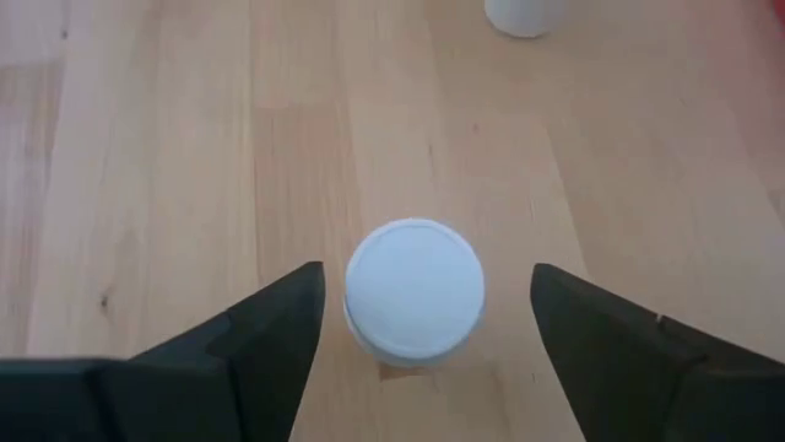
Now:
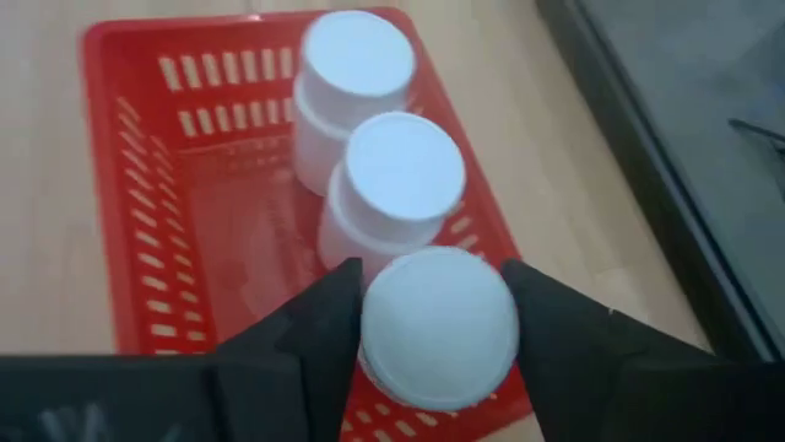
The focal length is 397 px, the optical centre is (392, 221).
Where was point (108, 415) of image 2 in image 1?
on the gripper
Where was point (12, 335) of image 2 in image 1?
[693, 61]
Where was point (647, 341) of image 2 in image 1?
on the gripper
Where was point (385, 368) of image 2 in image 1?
moved
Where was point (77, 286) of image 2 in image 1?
[717, 38]
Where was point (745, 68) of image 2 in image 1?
out of view
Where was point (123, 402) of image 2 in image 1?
on the gripper
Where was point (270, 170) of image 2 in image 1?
out of view
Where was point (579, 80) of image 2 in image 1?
out of view
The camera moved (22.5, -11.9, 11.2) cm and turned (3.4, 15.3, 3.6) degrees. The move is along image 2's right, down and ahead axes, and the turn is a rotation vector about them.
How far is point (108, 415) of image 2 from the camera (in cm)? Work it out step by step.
Same point in image 1: it moves with the camera, so can't triangulate
Depth ≈ 3.4 cm
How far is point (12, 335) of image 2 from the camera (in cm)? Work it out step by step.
Same point in image 1: (693, 61)
Lens distortion: small
Without the rotation = (693, 61) rotated by (-3.4, -15.3, -3.6) degrees = (539, 95)
Parallax in x = 539 - 12 = 527 px
Pixels from centre = 539 - 392 = 147 px
Depth = (focal length × move right - pixels from centre × move ahead) / parallax = (397 × 22.5 - 147 × 11.2) / 527 = (8932.5 - 1646.4) / 527 = 7286.1 / 527 = 13.8 cm
